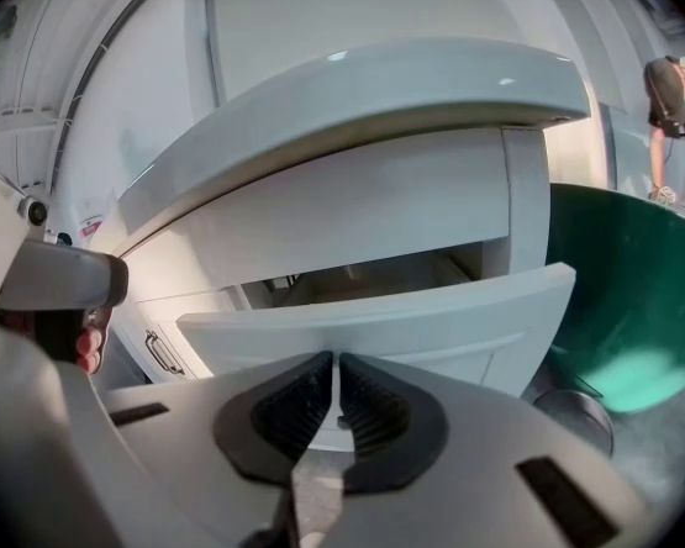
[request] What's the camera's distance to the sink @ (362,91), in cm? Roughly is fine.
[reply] 7
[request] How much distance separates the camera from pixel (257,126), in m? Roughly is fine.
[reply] 0.08
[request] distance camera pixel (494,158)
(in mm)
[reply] 99
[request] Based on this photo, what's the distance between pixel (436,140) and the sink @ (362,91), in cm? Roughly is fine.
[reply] 6
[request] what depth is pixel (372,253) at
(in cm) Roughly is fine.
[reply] 15
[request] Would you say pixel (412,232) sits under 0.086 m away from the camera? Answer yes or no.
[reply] no
